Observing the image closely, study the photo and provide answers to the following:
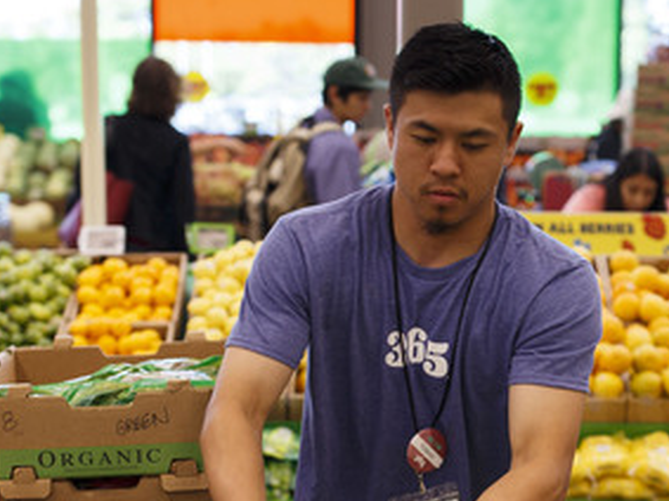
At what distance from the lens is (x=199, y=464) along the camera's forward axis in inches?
101

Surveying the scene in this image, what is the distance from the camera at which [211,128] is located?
11.7 metres

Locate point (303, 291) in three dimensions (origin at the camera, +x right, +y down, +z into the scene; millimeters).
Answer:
(-51, 70, 2281)

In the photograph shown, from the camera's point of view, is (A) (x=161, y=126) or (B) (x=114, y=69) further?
(B) (x=114, y=69)

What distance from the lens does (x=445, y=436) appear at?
7.43 ft

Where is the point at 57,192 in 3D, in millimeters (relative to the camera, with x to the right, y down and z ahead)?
(-2005, -417, 9993)

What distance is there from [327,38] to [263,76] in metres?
0.65

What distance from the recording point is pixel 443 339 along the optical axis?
2249 mm

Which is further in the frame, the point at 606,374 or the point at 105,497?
the point at 606,374

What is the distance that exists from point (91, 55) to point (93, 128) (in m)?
0.29

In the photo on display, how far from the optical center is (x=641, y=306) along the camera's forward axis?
480 cm

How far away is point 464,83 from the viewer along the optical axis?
2063 mm

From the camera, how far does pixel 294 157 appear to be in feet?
20.2

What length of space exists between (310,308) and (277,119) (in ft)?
29.3

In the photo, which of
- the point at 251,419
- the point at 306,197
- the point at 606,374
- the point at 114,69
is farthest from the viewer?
the point at 114,69

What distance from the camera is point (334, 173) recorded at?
19.9ft

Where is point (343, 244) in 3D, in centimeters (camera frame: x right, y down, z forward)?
(2, -1, 230)

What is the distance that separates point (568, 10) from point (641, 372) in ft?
26.8

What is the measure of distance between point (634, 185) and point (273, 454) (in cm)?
280

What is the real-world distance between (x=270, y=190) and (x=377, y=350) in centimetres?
394

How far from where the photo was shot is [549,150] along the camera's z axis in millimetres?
10967

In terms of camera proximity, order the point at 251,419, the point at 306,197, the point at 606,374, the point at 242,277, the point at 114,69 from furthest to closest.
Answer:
1. the point at 114,69
2. the point at 306,197
3. the point at 242,277
4. the point at 606,374
5. the point at 251,419

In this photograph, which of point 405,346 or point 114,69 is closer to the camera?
point 405,346
